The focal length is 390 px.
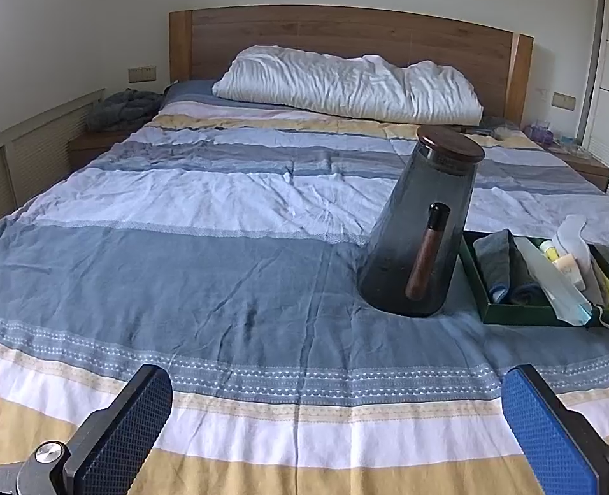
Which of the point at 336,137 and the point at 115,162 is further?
the point at 336,137

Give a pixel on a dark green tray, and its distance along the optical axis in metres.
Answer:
(542, 317), 0.429 metres

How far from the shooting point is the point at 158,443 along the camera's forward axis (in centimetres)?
29.2

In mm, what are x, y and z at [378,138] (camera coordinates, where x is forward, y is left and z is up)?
(1180, -229, 342)

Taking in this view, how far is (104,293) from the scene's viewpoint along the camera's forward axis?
46.9cm

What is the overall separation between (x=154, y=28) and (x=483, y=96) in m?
1.596

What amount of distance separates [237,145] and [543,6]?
1.667 meters

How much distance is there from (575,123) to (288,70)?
5.088ft

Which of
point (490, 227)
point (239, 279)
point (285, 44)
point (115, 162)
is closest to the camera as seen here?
point (239, 279)

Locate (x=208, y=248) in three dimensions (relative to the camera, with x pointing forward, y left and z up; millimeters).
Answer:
(576, 144, -1)

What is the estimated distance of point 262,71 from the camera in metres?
1.331

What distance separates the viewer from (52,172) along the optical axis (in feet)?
4.714

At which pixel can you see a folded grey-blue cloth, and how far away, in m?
(500,261), 0.490 m

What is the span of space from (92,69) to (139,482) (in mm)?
1918

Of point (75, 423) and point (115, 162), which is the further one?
point (115, 162)

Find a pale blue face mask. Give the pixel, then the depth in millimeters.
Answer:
(560, 289), 433 millimeters

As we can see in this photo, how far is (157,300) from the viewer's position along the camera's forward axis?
0.465 m

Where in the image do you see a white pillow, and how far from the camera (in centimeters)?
(349,82), 130.6 centimeters

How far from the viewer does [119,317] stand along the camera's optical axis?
431 mm

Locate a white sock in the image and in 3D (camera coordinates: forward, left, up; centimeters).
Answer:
[569,236], at (53.5, -43.1, 2.2)

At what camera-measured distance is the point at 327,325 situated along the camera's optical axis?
0.435 meters

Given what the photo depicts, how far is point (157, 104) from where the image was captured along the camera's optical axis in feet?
5.191

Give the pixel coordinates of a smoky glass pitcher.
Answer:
(418, 236)
